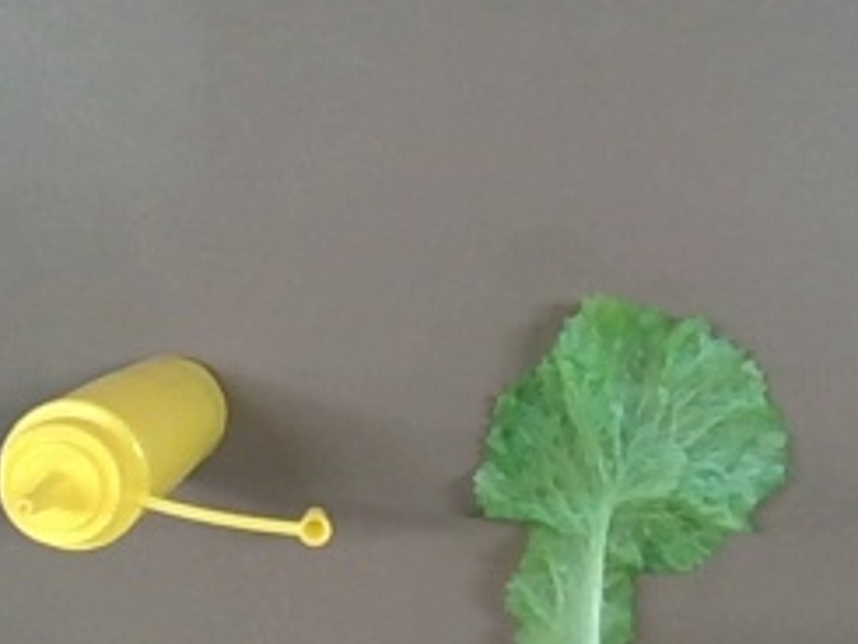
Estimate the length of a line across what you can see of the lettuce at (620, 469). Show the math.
True size: about 14.2 cm
Opposite edges: (513, 623), (716, 333)
Size in the image = sqrt((716 - 513)^2 + (623 - 333)^2) = 354 px
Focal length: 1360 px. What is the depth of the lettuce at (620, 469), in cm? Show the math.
Distance = focal length * true size / size in the image = 1360 * 14.2 / 354 = 54.6 cm
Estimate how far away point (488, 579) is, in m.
0.568
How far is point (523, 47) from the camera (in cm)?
53.9
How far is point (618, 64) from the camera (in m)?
0.539
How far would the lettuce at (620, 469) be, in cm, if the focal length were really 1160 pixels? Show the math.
Distance = focal length * true size / size in the image = 1160 * 14.2 / 354 = 46.5 cm
